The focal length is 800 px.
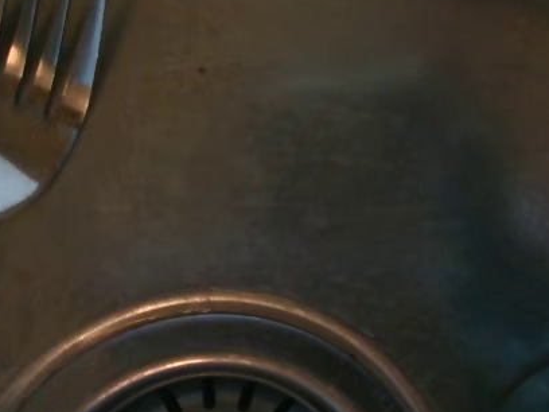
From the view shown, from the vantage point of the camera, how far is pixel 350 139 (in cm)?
20.0

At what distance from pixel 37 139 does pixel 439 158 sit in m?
0.10

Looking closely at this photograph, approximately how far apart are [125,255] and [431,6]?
98 mm

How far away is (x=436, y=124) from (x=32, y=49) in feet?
0.33

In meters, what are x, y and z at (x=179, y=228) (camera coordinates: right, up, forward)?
(-0.023, -0.005, 0.200)

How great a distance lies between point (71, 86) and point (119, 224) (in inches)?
1.37

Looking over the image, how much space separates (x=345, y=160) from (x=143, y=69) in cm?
5.4

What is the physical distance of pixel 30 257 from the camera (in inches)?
7.88

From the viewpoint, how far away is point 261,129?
0.20 m

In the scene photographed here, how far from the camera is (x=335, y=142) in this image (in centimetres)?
20.0

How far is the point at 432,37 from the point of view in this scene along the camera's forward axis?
0.654 ft

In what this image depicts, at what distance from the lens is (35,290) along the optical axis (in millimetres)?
200

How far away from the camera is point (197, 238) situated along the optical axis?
200 mm

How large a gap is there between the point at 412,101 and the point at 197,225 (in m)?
0.06

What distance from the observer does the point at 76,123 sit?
198 mm

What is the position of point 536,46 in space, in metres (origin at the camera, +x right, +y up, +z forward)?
(0.066, 0.041, 0.199)

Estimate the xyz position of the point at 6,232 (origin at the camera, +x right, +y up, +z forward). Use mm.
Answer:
(-63, -6, 200)

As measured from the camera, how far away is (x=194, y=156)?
200mm
